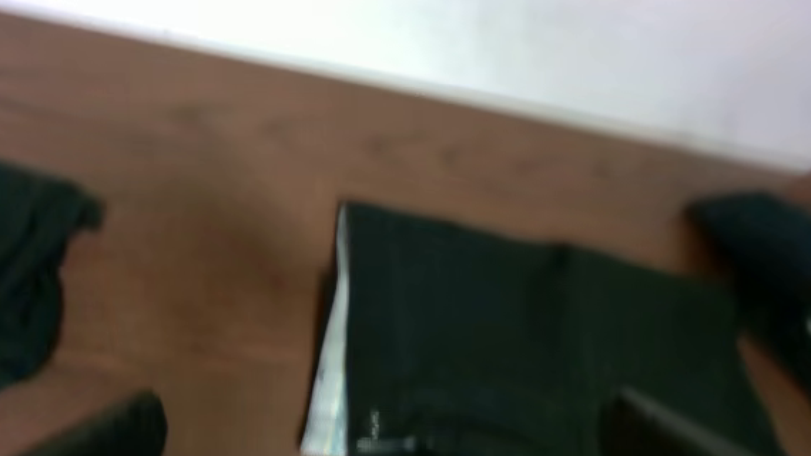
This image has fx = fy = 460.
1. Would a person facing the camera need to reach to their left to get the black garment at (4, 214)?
No.
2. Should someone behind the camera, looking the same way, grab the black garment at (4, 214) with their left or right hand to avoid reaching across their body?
Left.
